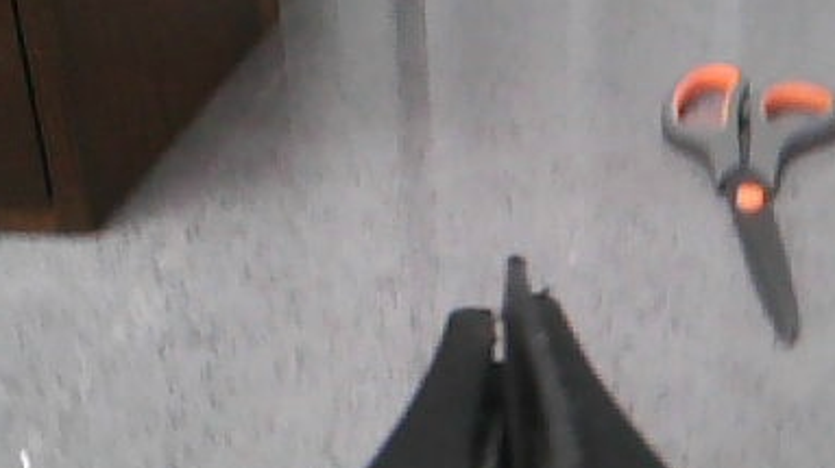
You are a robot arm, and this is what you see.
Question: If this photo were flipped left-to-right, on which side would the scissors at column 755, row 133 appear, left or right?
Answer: Left

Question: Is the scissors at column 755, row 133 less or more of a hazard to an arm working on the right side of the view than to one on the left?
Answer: More

